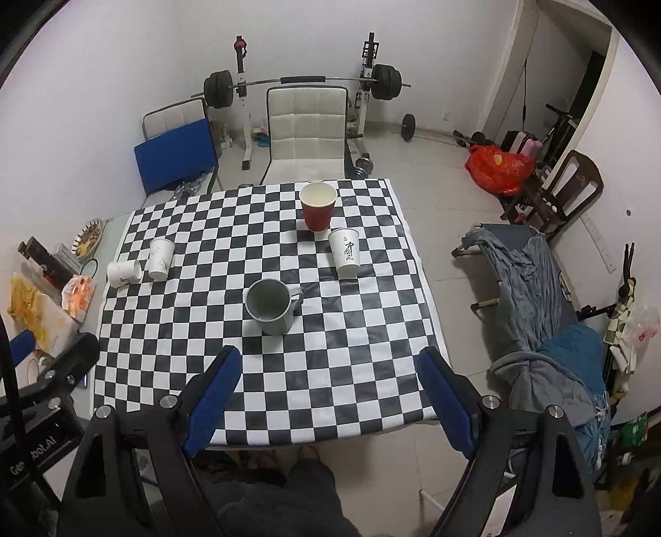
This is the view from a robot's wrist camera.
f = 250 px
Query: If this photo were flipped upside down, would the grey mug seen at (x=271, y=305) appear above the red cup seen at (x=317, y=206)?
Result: yes
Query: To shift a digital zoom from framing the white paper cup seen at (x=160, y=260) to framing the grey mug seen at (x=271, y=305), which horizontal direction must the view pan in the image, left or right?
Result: right
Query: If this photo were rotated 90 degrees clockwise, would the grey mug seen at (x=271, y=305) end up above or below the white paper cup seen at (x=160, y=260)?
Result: below
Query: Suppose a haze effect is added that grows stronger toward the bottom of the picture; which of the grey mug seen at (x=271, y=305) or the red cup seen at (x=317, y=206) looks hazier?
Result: the grey mug
